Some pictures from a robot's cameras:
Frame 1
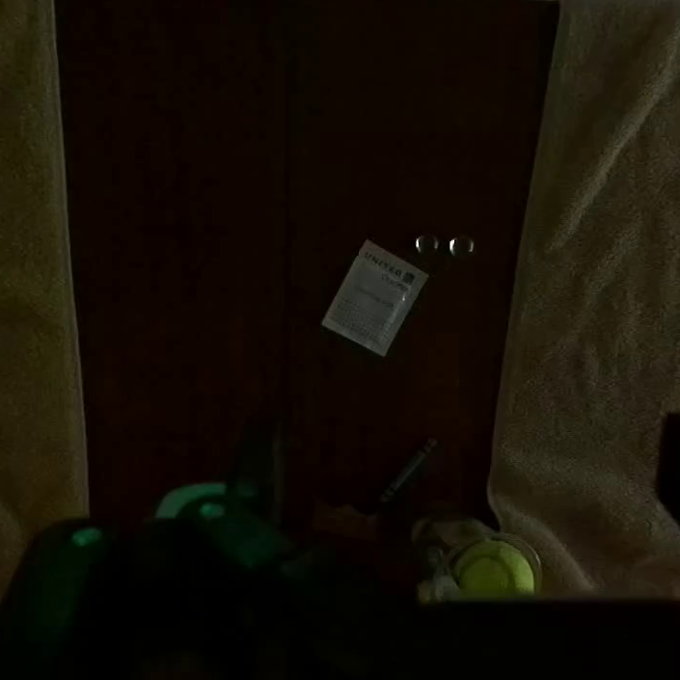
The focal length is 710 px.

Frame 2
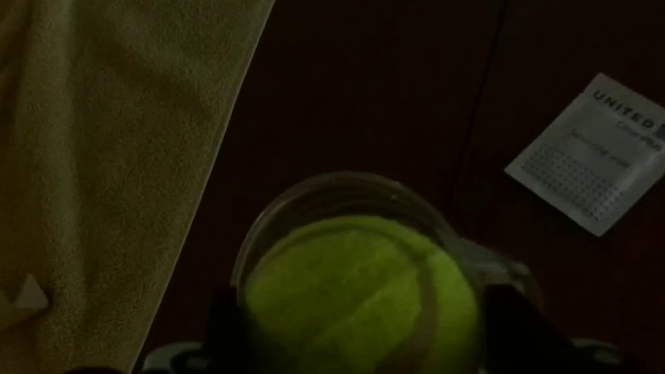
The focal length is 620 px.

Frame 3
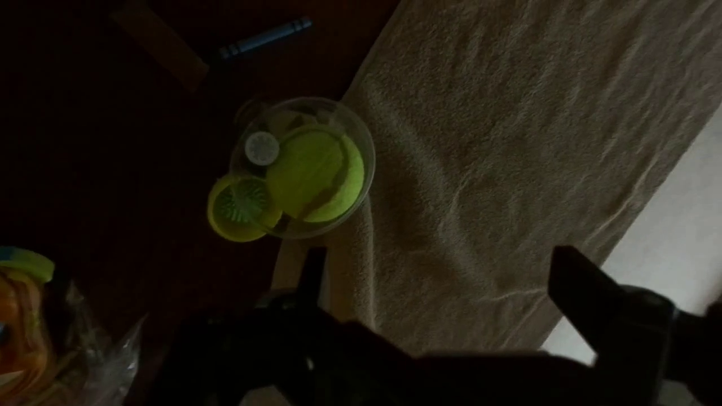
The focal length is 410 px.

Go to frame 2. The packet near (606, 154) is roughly 3.1 in across.
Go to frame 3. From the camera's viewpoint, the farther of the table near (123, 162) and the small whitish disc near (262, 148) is the table.
